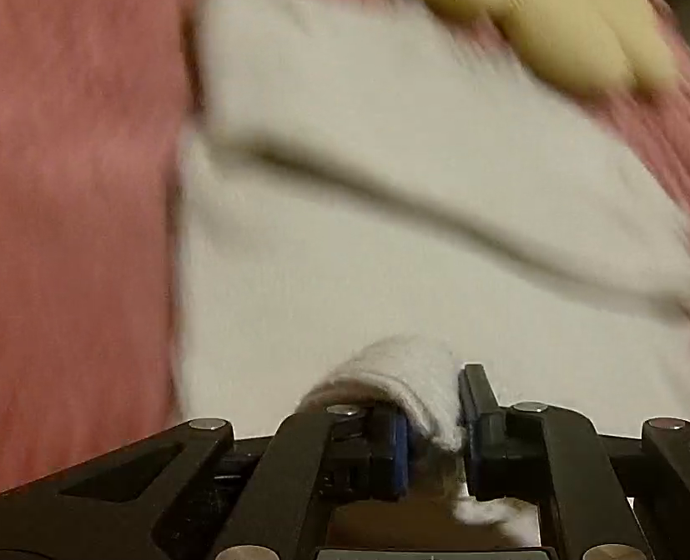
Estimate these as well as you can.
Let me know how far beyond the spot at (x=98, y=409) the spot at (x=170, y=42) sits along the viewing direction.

13.8 centimetres

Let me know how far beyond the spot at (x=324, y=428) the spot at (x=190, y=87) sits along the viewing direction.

24.3 centimetres

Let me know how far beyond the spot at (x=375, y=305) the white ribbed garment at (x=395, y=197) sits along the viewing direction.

5.1 centimetres

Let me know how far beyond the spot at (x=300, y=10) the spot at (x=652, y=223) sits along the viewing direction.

6.9 centimetres

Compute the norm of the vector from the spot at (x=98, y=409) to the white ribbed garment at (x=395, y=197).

20.2 centimetres

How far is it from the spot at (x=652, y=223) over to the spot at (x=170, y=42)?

40.0 centimetres

